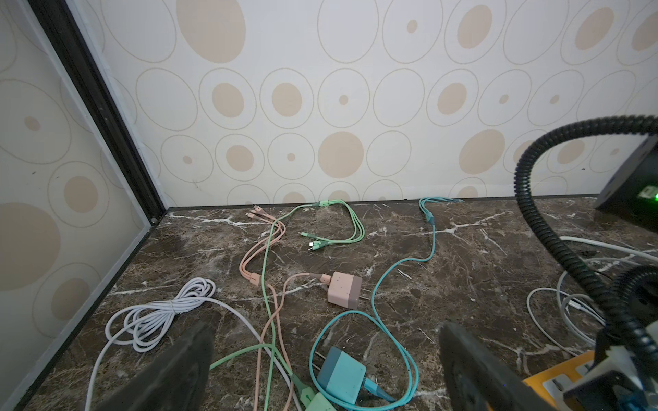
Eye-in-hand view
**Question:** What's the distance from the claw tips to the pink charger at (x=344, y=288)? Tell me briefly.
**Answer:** The distance from the fingertips to the pink charger at (x=344, y=288) is 10.0 inches.

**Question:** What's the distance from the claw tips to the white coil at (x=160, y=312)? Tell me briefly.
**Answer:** The distance from the fingertips to the white coil at (x=160, y=312) is 13.0 inches.

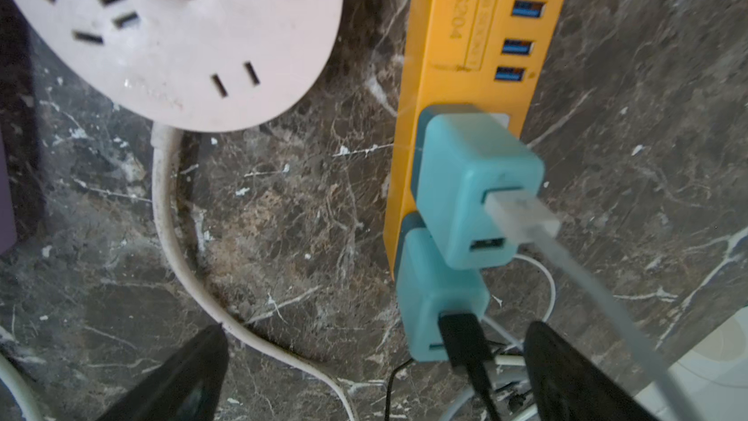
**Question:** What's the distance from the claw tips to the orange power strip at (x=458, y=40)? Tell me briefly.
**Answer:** The distance from the fingertips to the orange power strip at (x=458, y=40) is 3.9 inches.

